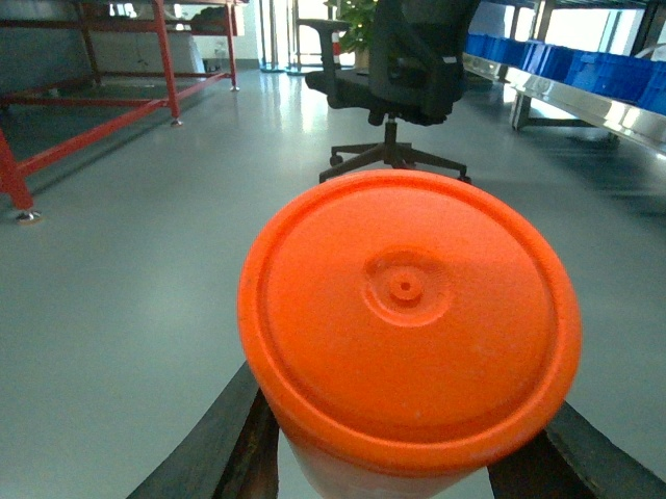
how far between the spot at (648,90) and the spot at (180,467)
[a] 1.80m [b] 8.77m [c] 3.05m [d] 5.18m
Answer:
a
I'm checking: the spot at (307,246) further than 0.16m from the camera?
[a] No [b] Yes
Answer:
a
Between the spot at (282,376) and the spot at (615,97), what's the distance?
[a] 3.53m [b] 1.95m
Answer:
b
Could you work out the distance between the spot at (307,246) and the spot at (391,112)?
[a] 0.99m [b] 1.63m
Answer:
b
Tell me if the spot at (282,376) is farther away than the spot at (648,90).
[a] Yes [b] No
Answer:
b
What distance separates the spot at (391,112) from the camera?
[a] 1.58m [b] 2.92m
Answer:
a
